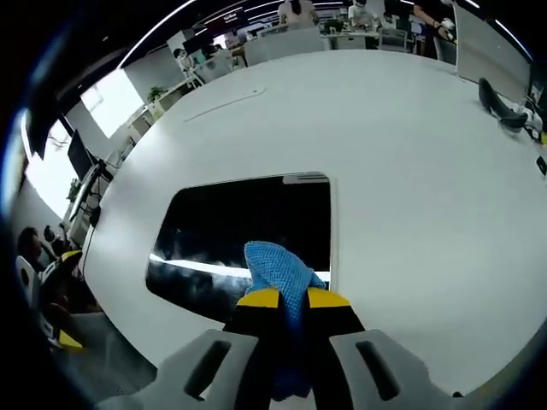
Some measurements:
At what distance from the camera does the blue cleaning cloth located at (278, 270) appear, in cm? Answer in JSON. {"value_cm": 10.4}
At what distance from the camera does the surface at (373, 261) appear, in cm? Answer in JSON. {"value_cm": 12.9}
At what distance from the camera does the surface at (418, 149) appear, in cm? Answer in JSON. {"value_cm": 17.2}
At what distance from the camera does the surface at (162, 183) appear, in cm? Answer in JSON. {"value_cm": 29.8}
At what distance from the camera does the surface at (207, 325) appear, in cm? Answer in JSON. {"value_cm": 13.4}
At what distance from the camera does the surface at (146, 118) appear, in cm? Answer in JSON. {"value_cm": 312.1}
